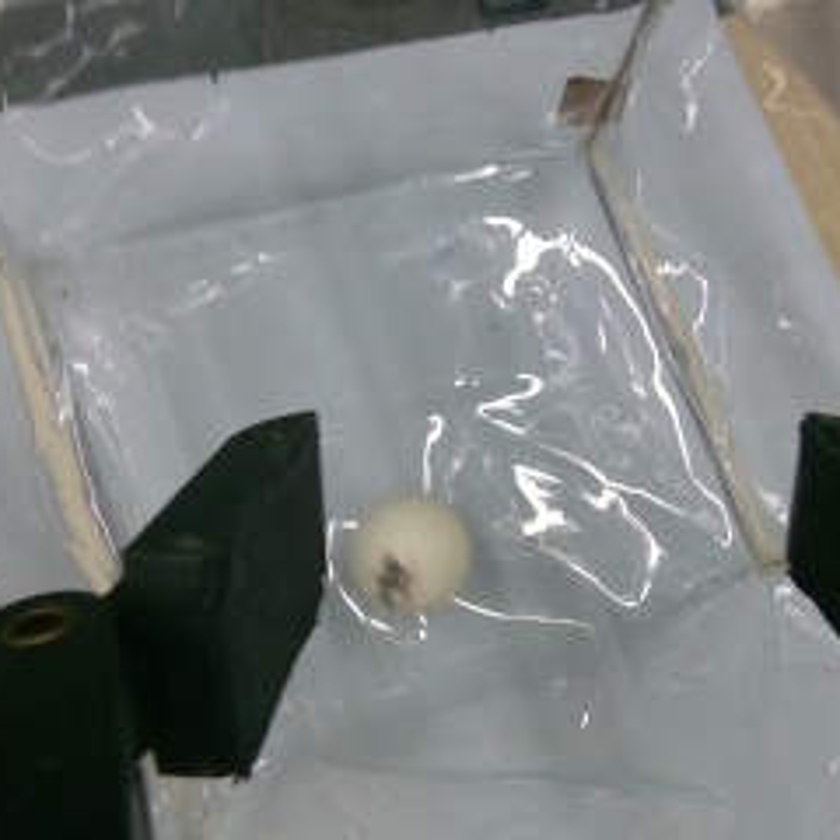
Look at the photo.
**Question:** Find the true width of the white table tennis ball at column 411, row 540. I need it in inches.
**Answer:** Approx. 1.8 inches.

**Question:** Find the distance between the white table tennis ball at column 411, row 540 and the camera. I need it in inches.
**Answer:** Approx. 11.3 inches.

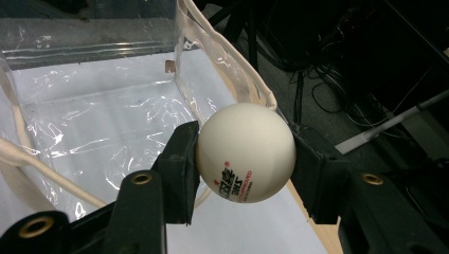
**Question:** Find the distance between the white table tennis ball at column 245, row 145 and the camera. I need it in inches.
**Answer:** Approx. 3.0 inches.

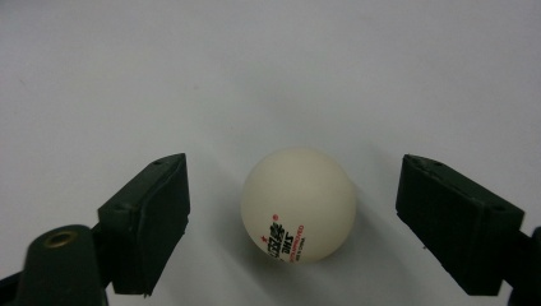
**Question:** Find the distance between the white table tennis ball at column 297, row 204 and the camera. I need it in inches.
**Answer:** Approx. 3.1 inches.

